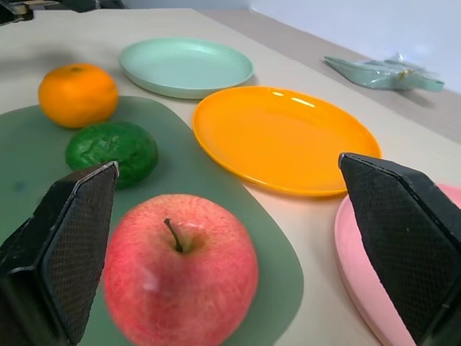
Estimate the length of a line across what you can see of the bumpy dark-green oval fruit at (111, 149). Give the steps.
Real size ≈ 6.9 cm
Endpoints: (74, 135), (154, 166)
Size in pixels = √((154 - 74)² + (166 - 135)²) = 86 px
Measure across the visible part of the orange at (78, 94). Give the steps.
Real size ≈ 7.4 cm
Endpoints: (41, 105), (115, 85)
Size in pixels = √((115 - 41)² + (105 - 85)²) = 77 px
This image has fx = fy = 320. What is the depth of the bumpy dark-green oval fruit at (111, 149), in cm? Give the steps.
Depth = focal length × real size / size in pixels = 320 × 6.9 / 86 = 25.7 cm
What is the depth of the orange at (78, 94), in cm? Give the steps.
Depth = focal length × real size / size in pixels = 320 × 7.4 / 77 = 30.8 cm
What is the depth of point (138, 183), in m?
0.269
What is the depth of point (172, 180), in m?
0.279
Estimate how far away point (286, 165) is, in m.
0.315
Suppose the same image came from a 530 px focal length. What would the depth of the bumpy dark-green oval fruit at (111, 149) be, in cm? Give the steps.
Depth = focal length × real size / size in pixels = 530 × 6.9 / 86 = 42.5 cm
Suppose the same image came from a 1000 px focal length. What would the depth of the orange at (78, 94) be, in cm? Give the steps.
Depth = focal length × real size / size in pixels = 1000 × 7.4 / 77 = 96.1 cm
